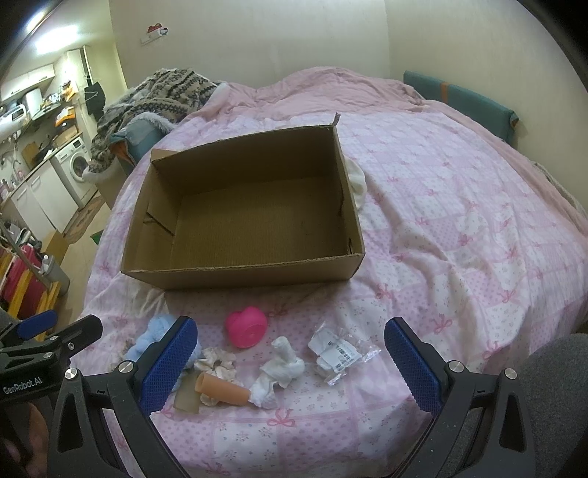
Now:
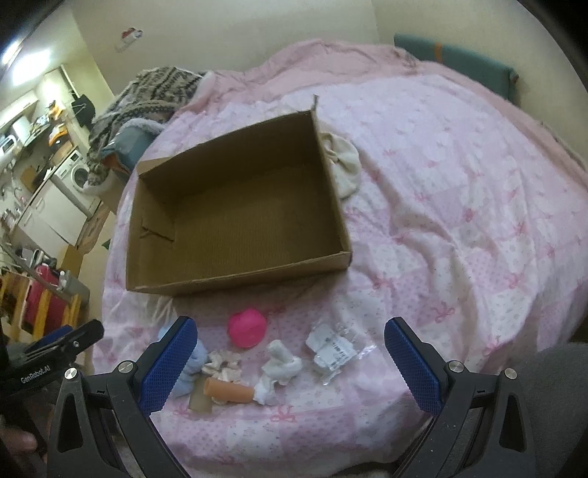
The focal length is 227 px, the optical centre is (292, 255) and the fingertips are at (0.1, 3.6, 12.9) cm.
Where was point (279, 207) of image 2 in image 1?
[287, 214]
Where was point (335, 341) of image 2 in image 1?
[338, 344]
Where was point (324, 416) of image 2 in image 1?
[327, 420]
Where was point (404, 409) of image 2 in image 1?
[405, 416]
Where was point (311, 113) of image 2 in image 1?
[332, 127]
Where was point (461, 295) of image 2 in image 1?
[458, 309]
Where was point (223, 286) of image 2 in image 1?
[221, 284]
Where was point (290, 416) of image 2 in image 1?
[289, 420]
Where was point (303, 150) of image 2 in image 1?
[315, 162]
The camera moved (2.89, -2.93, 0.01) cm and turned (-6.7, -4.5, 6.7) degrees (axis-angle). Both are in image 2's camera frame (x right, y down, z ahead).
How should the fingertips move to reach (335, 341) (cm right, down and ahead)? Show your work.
In image 1: (338, 344)
Lens distortion: small
Without the rotation = (338, 344) rotated by (6.7, 4.5, -6.7) degrees = (363, 309)
Parallax in y = 309 - 341 = -32 px
Pixels from centre = 309 - 255 = 54 px
Depth = (focal length · move down - pixels from centre · move ahead) / parallax = (227 · (-2.93) - 54 · 0.01) / (-32) = (-665.11 - 0.54) / (-32) = -665.65 / (-32) = 20.8 cm
Right of the camera ≈ 4.2 cm
Down from the camera ≈ 8.4 cm
From the fingertips = (right, down, depth) - fingertips = (4.2, 8.4, 20.8) - (0.1, 3.6, 12.9) = (4.1, 4.8, 7.9) cm
Between the fingers? no
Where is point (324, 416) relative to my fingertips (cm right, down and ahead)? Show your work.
In image 1: (327, 420)
Lens distortion: large, but it has little effect on this depth
Without the rotation = (327, 420) rotated by (6.7, 4.5, -6.7) degrees = (359, 379)
Parallax in y = 379 - 416 = -37 px
Pixels from centre = 379 - 255 = 124 px
Depth = (focal length · move down - pixels from centre · move ahead) / parallax = (227 · (-2.93) - 124 · 0.01) / (-37) = (-665.11 - 1.24) / (-37) = -666.35 / (-37) = 18.0 cm
Right of the camera ≈ 3.2 cm
Down from the camera ≈ 15.8 cm
From the fingertips = (right, down, depth) - fingertips = (3.2, 15.8, 18.0) - (0.1, 3.6, 12.9) = (3.1, 12.2, 5.1) cm
Between the fingers? no
